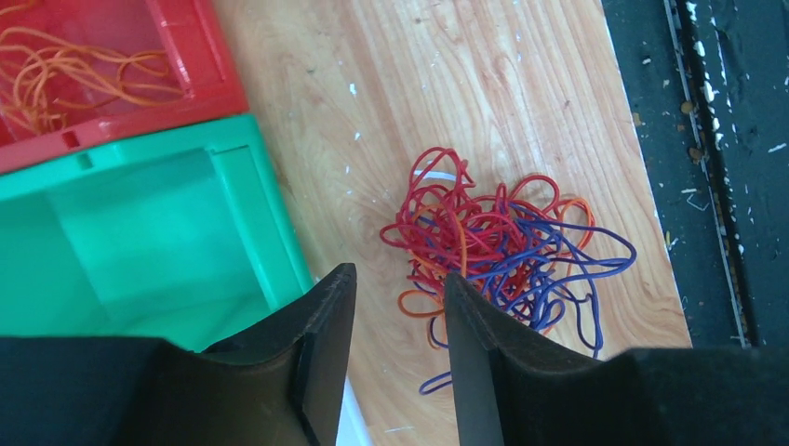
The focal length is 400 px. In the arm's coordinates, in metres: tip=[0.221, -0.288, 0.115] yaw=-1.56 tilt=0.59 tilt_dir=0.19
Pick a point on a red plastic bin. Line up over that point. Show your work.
Red plastic bin: at (132, 27)
Going straight down, the gripper lands at: (421, 212)
Offset right in the picture ~ -0.168 m
Offset up in the picture ~ 0.103 m
Picture right, in the arm's axes = (cos(yaw), sin(yaw)) = (cos(-1.56), sin(-1.56)) = (0.011, -1.000)
Picture up, in the arm's axes = (-sin(yaw), cos(yaw)) = (1.000, 0.011)
Move = offset right * picture right + offset up * picture up = -0.168 * (0.011, -1.000) + 0.103 * (1.000, 0.011) = (0.101, 0.169) m
Target = tip + move = (0.221, -0.288) + (0.101, 0.169) = (0.322, -0.119) m
Length of the move = sqrt(0.101**2 + 0.169**2) = 0.197 m
Already lined up (within 0.02 m)? 0.197 >= 0.02, so no
